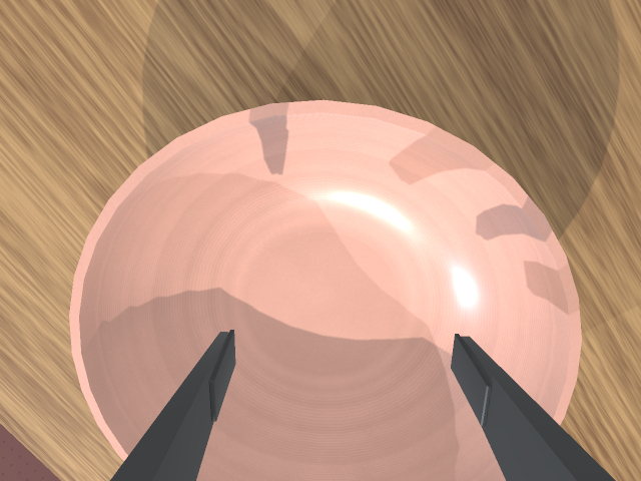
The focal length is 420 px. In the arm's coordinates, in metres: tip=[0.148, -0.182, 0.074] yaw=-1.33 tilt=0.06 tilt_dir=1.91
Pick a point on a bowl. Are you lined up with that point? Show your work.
Bowl: pixel (323, 295)
Going straight down, the gripper lands at: (344, 291)
Gap right in the image: about -0.008 m
Gap up in the image: about -0.002 m
Image right, in the arm's axes = (cos(yaw), sin(yaw)) = (cos(-1.33), sin(-1.33)) = (0.238, -0.971)
Image up, in the arm's axes = (-sin(yaw), cos(yaw)) = (0.971, 0.238)
Move = gap right * image right + gap up * image up = -0.008 * (0.238, -0.971) + (-0.002) * (0.971, 0.238) = (-0.004, 0.007) m
New position = tip + move = (0.148, -0.182) + (-0.004, 0.007) = (0.144, -0.175) m
Distance to move = sqrt((-0.004)^2 + 0.007^2) = 0.008 m
Lined up (within 0.02 m)? 0.008 < 0.02, so yes
